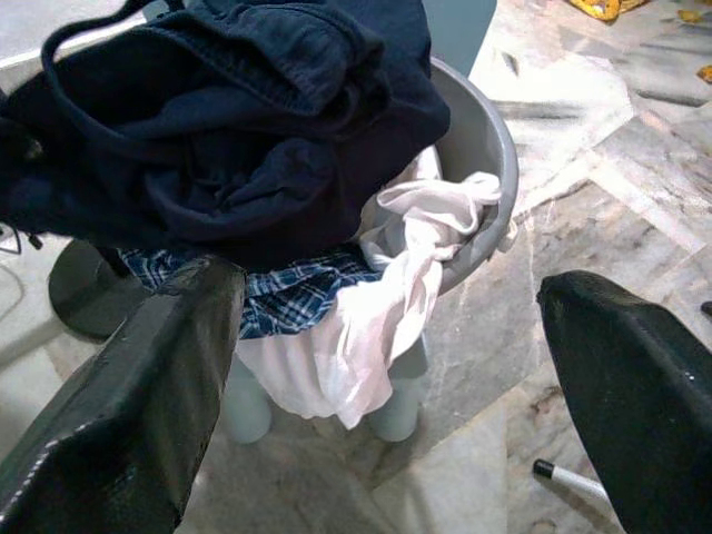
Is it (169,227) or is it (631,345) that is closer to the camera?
(631,345)

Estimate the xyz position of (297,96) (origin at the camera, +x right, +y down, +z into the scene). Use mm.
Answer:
(-29, -89, 240)

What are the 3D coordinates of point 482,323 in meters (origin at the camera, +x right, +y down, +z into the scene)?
(0.266, 0.122, 0.937)

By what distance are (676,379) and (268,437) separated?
0.813 metres

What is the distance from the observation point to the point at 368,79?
0.258 meters

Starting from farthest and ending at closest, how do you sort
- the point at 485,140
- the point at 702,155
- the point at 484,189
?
the point at 702,155
the point at 485,140
the point at 484,189

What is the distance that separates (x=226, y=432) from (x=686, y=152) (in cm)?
137.3

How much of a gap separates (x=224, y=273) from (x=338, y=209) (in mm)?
208

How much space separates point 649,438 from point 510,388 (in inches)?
34.10

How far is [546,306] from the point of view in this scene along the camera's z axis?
9.9cm

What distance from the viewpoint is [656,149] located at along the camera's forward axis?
4.113 ft

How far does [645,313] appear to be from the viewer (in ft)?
0.237

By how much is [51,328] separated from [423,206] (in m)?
0.867

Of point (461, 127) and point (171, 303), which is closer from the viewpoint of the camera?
point (171, 303)

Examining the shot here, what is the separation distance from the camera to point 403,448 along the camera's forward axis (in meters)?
0.798

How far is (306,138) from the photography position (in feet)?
0.865

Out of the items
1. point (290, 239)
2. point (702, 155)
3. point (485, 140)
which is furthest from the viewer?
point (702, 155)

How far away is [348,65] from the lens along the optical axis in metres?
0.241

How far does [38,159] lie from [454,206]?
249 millimetres

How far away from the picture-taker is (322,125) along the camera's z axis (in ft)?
0.843

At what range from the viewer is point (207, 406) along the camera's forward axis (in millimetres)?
79

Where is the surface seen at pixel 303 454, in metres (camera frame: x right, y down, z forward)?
(-0.086, 0.329, 0.785)

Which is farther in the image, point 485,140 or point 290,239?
point 485,140
